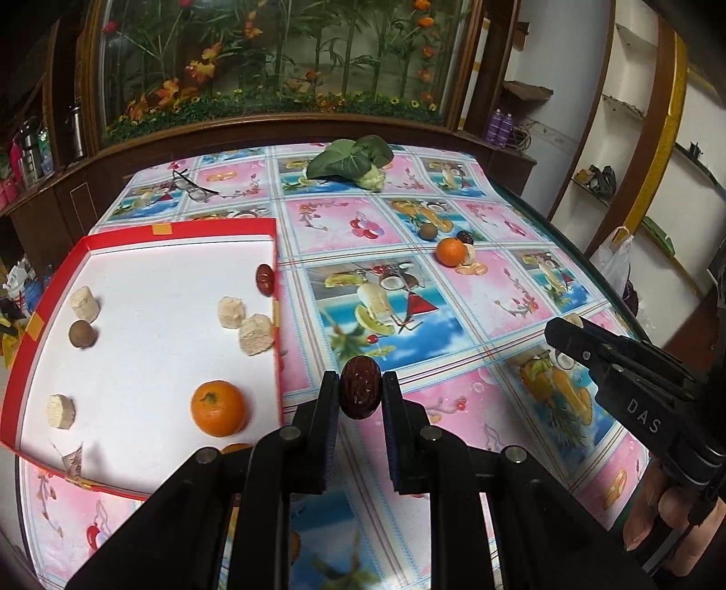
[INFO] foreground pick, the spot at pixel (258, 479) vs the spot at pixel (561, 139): The spot at pixel (258, 479)
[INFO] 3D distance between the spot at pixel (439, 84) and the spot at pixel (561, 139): 74.2 centimetres
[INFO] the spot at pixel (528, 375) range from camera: 20.7 centimetres
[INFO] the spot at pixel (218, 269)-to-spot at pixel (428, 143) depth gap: 93.8 centimetres
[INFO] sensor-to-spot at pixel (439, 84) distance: 101.6 centimetres
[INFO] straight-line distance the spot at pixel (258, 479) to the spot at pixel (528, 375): 23.1 centimetres
